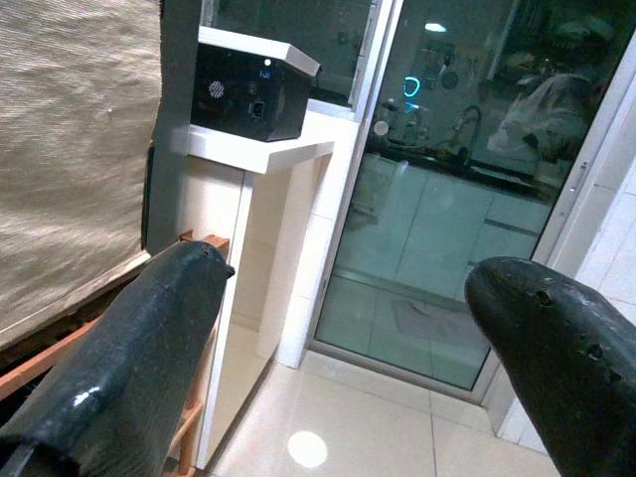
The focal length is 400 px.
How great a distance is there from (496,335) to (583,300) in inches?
0.94

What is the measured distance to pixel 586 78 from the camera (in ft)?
3.12

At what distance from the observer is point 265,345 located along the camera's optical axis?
3.419 feet

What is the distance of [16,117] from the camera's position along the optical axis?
10.52 inches

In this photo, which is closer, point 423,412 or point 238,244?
point 238,244

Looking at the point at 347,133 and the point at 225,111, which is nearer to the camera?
the point at 225,111

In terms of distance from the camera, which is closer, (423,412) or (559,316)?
(559,316)

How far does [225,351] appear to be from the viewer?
749mm

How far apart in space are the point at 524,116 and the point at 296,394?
0.97 m

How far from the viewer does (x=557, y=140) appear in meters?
1.00

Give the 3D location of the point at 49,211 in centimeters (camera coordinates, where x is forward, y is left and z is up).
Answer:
(31.5, 21.2, 1.9)

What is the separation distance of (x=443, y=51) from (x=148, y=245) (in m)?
0.89

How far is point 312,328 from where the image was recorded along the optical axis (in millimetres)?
1289

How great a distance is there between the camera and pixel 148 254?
18.33 inches

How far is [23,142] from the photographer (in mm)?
277

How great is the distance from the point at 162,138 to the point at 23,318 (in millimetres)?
221

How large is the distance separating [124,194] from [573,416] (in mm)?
413

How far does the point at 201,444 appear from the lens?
31.66 inches

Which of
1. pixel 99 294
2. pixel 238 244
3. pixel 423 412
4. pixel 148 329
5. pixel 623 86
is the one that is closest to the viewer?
pixel 148 329

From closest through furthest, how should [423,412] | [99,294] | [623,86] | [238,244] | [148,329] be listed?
1. [148,329]
2. [99,294]
3. [238,244]
4. [623,86]
5. [423,412]

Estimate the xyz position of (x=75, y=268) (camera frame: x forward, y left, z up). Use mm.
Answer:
(353, 215, -29)

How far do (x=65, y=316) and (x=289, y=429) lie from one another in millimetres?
809

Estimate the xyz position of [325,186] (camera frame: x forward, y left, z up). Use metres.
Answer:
(1.073, -0.024, 0.132)
